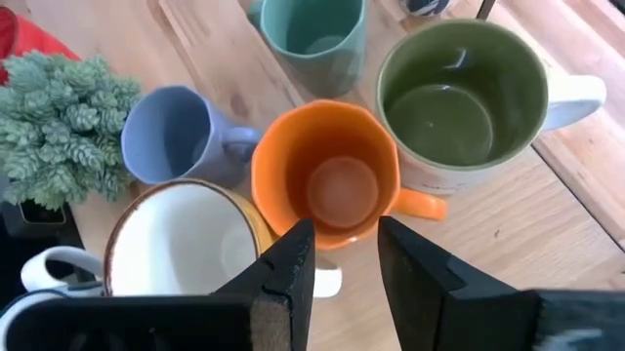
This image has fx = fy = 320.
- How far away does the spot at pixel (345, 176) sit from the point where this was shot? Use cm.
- Its depth is about 27.2 centimetres.
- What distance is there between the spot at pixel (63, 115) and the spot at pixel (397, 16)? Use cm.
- approx 33.6 centimetres
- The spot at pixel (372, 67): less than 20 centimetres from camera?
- No.
